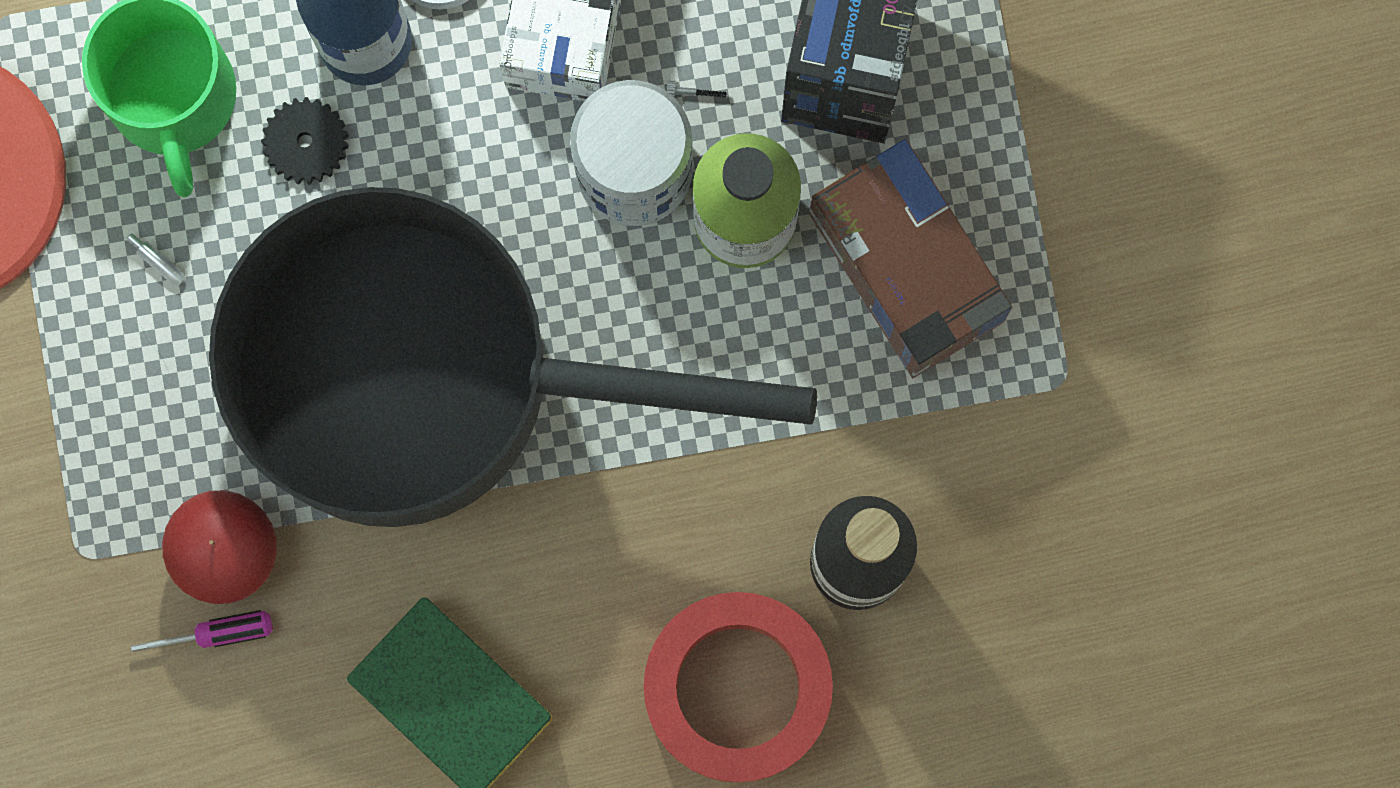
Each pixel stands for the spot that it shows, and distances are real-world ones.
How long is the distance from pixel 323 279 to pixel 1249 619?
61.9cm

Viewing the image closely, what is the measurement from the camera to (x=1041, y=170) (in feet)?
8.295

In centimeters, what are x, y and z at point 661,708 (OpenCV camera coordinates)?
(-2.4, 19.2, 244.3)

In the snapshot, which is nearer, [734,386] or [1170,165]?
[734,386]

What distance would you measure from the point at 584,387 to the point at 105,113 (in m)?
0.345

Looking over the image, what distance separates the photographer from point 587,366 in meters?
2.397

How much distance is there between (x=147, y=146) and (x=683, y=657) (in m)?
0.466

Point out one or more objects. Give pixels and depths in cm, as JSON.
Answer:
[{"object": "sponge", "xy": [449, 697], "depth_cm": 245.8}, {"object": "bottle", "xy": [746, 200], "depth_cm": 236.4}]

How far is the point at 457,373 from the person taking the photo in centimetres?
250.9

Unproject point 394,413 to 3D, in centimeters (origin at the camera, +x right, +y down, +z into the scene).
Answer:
(-19.2, 1.2, 250.7)

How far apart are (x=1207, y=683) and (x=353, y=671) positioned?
53.1cm

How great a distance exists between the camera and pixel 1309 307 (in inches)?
99.15

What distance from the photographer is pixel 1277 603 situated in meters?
2.498

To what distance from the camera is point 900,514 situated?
7.734 feet

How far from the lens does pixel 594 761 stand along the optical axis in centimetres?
248.8

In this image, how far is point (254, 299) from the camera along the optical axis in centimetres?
249.7
